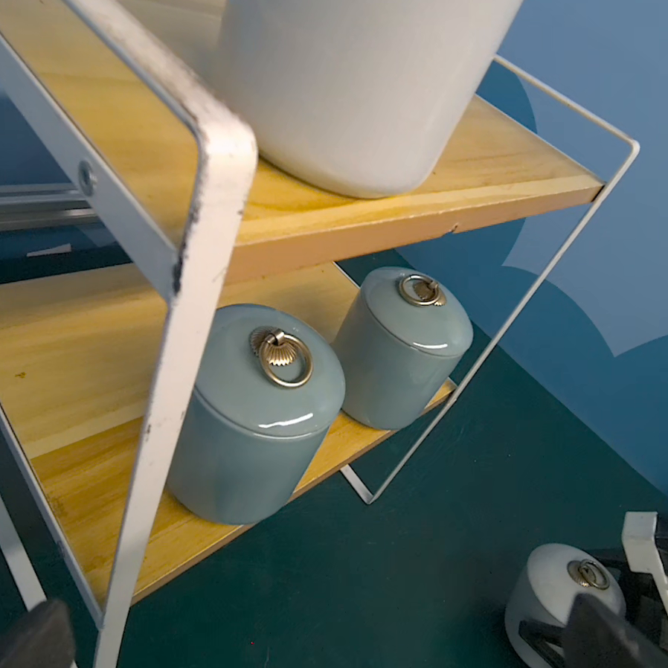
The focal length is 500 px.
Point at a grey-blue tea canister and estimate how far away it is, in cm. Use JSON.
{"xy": [408, 333], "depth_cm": 27.7}
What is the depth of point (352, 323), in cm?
29.9
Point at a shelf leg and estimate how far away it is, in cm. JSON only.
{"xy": [367, 495], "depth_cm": 48.0}
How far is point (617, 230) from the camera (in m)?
0.700
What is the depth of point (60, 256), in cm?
54.7
